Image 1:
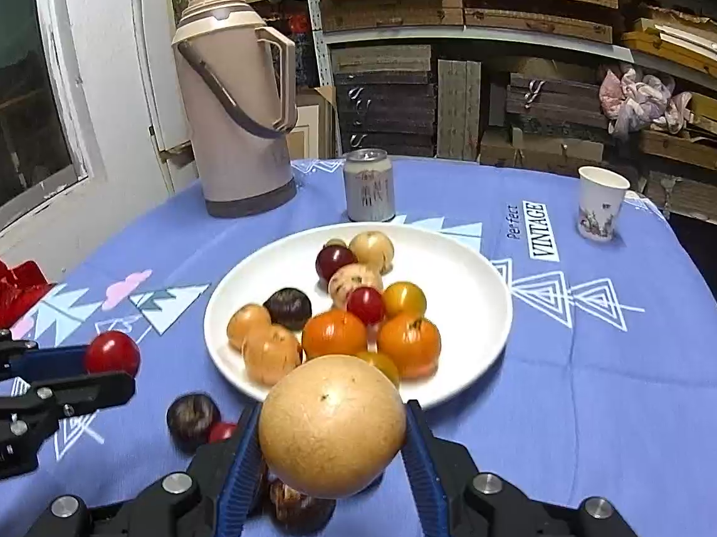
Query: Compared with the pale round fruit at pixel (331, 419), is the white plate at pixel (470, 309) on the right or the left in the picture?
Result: right
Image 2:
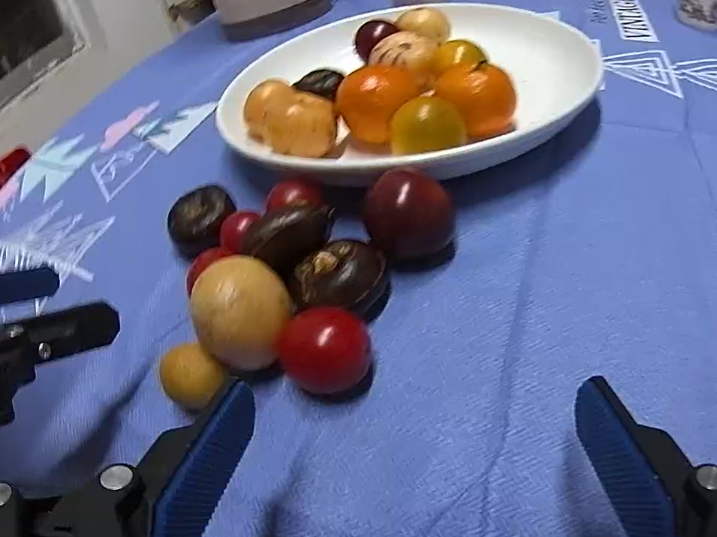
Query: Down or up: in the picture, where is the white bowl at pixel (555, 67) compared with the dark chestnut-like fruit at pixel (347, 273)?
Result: up
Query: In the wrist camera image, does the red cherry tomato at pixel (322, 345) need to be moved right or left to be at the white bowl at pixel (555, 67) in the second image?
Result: right
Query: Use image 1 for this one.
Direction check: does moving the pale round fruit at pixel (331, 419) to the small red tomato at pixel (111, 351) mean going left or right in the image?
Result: left
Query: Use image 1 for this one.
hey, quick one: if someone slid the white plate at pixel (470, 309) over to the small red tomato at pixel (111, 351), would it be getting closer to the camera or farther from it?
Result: closer
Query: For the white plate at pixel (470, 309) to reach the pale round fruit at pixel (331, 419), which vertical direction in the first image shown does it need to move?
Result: down
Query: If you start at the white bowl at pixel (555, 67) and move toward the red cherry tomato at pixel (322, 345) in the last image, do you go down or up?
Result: down
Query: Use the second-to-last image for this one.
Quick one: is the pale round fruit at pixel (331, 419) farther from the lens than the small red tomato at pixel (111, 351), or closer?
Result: closer
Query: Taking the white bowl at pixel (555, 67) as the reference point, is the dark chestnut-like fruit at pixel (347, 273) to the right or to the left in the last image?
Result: left
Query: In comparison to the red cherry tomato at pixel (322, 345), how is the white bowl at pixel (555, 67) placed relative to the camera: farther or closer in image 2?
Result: farther
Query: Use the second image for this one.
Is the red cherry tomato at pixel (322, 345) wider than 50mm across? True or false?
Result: false
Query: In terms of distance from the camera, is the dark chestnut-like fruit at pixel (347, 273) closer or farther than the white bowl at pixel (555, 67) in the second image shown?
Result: closer
